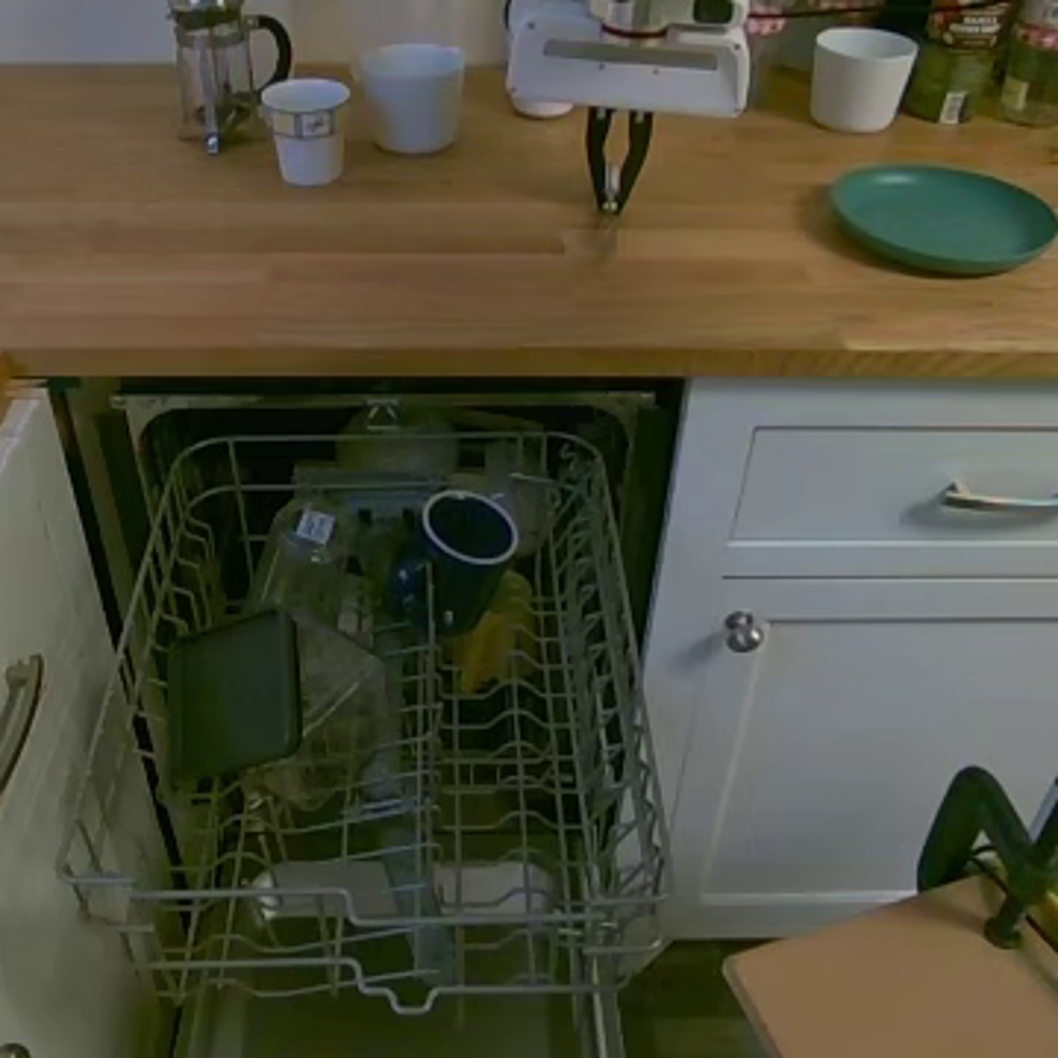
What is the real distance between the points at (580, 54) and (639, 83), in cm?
5.4
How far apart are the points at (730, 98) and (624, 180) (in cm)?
11.4
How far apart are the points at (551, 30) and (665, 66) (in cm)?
9.8
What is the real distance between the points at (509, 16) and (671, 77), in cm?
14.2
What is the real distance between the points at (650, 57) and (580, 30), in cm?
6.2
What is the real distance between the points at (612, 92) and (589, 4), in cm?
7.6
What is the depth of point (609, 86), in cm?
96.5
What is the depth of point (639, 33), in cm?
92.5
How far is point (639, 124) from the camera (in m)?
0.99
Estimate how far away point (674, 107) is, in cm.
96.8
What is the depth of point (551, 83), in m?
0.97
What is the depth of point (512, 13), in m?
0.96
